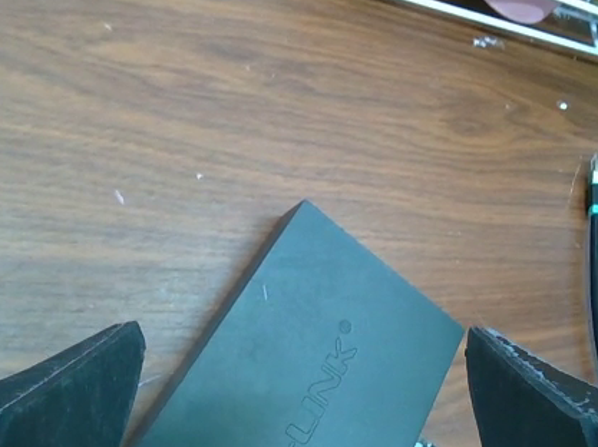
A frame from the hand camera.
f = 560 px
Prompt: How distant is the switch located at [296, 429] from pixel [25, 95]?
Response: 6.7 in

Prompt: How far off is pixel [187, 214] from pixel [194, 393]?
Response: 3.1 in

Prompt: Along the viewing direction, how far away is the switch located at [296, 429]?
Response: 8.4 in

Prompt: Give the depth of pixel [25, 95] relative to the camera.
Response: 9.2 in

